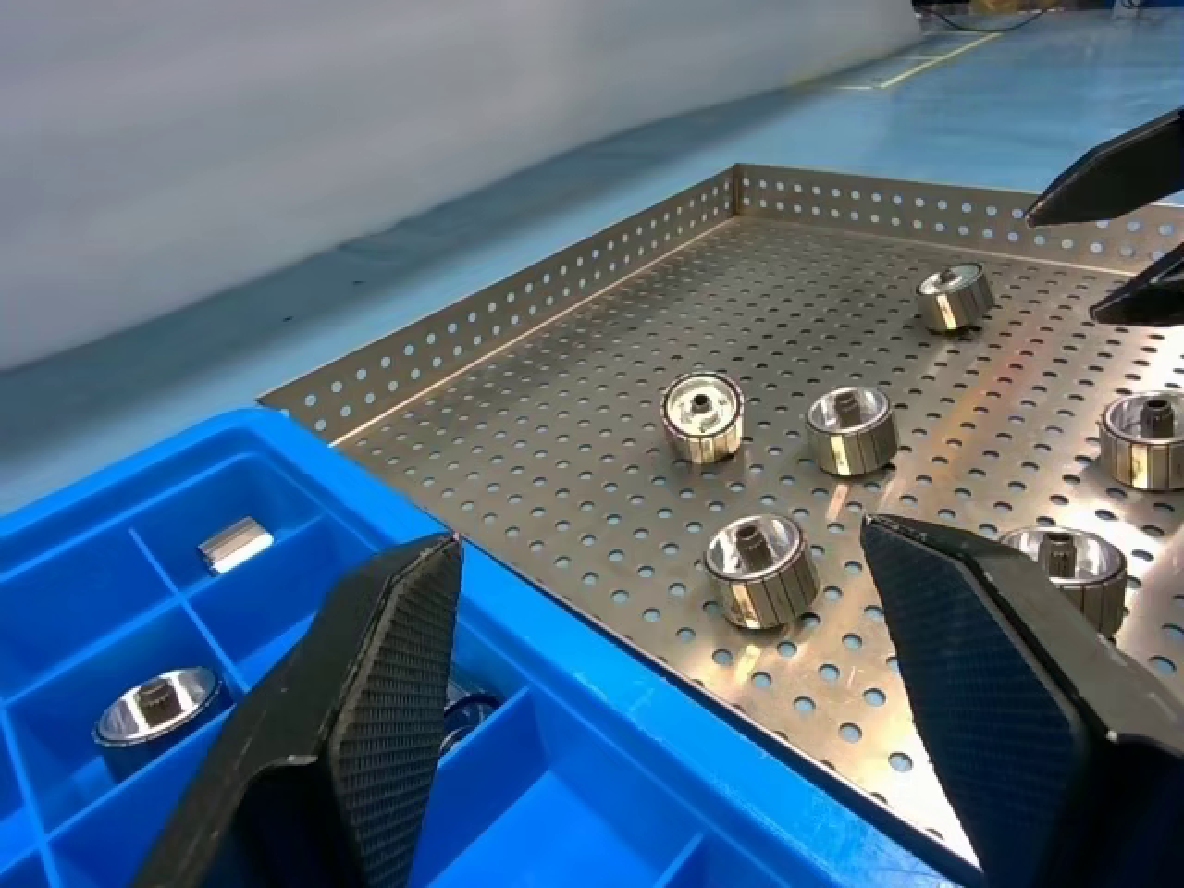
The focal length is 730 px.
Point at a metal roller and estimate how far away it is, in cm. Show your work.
Location: (759, 563)
Opposite edges: (744, 519), (780, 626)
Apparent size = sqrt((780 - 744)^2 + (626 - 519)^2) = 113 px
True size ≈ 3.9 cm
Distance from the camera = focal length * true size / apparent size = 730 * 3.9 / 113 = 25.2 cm
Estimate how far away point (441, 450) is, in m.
0.388
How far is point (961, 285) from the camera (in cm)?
39.3
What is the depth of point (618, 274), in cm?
53.3
